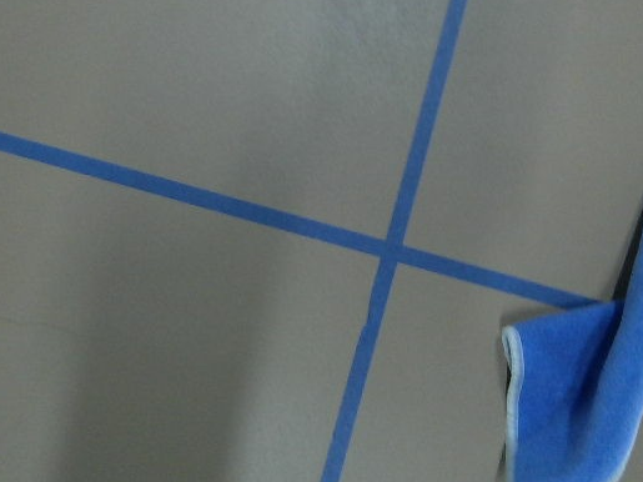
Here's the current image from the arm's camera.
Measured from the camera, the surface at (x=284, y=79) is 336 mm away.
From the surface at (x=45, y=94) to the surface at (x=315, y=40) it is 159 mm.
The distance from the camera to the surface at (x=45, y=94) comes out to 331 mm.
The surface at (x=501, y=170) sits 338 mm from the camera.
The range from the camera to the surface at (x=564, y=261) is 336 mm.
